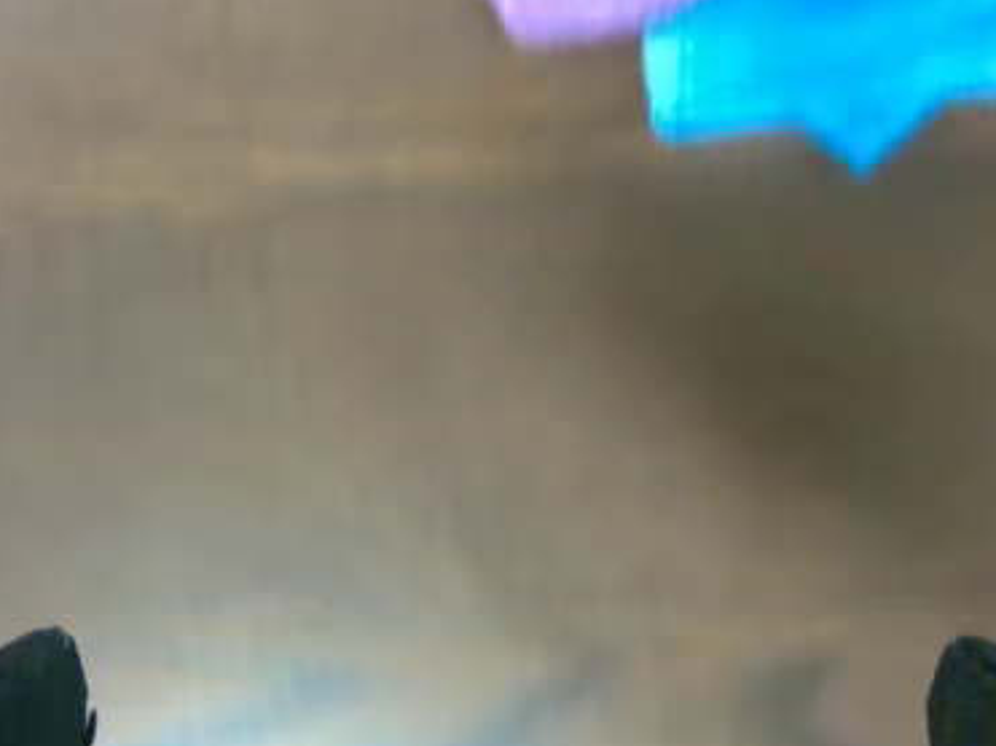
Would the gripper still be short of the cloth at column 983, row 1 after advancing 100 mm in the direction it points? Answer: yes
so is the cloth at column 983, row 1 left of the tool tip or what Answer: no
